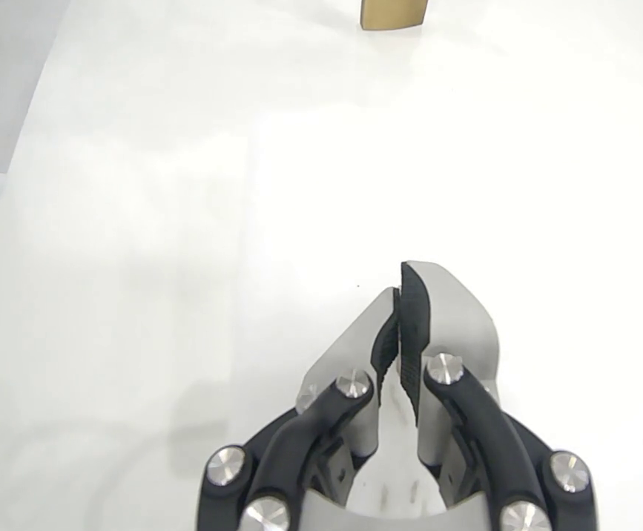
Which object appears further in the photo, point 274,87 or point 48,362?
point 274,87

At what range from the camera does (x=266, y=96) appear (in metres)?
0.22

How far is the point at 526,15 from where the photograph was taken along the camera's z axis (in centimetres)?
24.4

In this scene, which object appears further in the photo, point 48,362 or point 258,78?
point 258,78

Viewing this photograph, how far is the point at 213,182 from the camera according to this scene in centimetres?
20.3

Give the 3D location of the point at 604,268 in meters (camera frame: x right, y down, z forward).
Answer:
(0.160, 0.000, 0.177)

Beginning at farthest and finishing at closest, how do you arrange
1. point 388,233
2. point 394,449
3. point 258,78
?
point 258,78
point 388,233
point 394,449

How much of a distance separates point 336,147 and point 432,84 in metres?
0.08

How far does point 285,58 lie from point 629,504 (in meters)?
0.32

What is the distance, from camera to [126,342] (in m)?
0.18

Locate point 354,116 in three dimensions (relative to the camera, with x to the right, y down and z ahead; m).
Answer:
(0.021, -0.091, 0.216)

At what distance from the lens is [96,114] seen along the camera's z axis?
8.78 inches

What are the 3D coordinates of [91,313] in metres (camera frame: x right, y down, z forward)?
(-0.110, 0.023, 0.181)

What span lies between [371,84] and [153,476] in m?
0.24

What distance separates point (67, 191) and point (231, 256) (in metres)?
0.10

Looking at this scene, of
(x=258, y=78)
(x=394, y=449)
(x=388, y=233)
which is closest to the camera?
(x=394, y=449)

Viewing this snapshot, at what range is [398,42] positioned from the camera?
0.773 feet

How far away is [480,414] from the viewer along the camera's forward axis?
6.7 centimetres

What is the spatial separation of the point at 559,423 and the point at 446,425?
0.413ft

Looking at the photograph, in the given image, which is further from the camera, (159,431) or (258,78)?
(258,78)

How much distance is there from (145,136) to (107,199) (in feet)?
0.14

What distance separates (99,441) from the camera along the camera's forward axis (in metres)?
0.16

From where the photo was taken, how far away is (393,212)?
19.3 cm
